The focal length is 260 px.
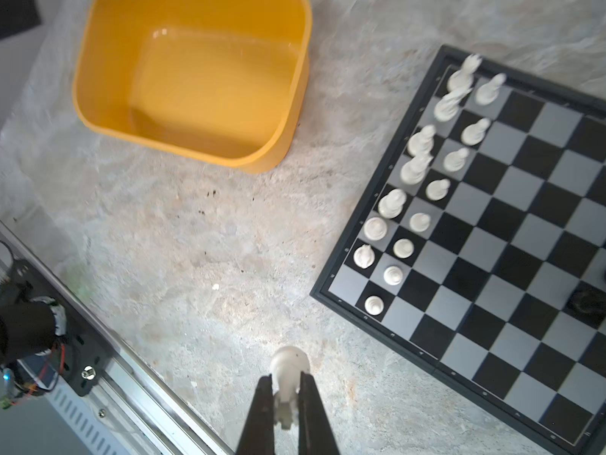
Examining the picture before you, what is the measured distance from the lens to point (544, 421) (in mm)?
211

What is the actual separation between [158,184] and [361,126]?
252mm

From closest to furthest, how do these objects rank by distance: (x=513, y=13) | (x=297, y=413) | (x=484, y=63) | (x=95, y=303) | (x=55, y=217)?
(x=297, y=413) < (x=484, y=63) < (x=513, y=13) < (x=95, y=303) < (x=55, y=217)

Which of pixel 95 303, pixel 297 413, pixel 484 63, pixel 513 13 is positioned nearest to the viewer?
pixel 297 413

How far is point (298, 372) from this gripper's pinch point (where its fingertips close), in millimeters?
17

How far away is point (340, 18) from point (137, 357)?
0.442m

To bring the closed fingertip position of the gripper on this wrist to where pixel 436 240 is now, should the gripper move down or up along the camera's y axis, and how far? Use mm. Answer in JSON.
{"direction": "up", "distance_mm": 45}

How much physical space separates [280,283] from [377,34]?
0.266 meters

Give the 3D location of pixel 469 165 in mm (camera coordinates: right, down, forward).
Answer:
(145, -49, 238)

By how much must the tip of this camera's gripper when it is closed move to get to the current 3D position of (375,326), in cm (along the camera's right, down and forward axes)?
(7.4, 3.1, 14.8)

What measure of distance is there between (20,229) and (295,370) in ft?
1.599

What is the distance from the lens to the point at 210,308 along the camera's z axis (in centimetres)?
29.0

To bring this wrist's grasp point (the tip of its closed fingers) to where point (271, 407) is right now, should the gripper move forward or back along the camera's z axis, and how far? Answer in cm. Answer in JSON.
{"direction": "back", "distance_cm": 1.8}

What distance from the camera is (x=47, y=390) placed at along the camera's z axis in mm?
298

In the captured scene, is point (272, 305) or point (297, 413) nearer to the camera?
point (297, 413)

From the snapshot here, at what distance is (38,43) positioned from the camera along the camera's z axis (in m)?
0.397

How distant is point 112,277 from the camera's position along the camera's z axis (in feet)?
1.041

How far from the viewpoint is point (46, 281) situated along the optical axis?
33.0cm

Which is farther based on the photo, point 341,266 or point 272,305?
point 272,305

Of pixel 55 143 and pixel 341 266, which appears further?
pixel 55 143

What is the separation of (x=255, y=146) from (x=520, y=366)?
0.315 meters

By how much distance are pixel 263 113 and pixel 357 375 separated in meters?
0.284

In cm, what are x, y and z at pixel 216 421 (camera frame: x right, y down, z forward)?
(-10.1, 21.1, 27.7)

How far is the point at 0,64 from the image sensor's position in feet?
1.262

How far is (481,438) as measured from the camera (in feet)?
0.766

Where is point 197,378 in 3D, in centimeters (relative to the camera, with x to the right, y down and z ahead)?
(-12.6, 16.8, 28.5)

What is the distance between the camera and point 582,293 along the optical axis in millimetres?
212
